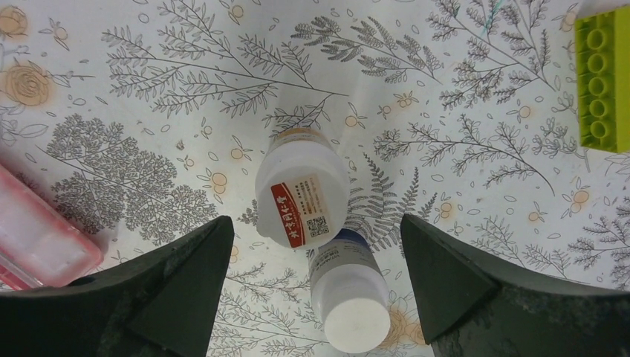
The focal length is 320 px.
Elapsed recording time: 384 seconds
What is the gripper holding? Nothing
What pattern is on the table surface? Leafy sprigs and small flowers
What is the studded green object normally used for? Building toy structures
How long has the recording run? The recording has run for 384 seconds.
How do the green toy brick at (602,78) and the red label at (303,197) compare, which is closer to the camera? The red label
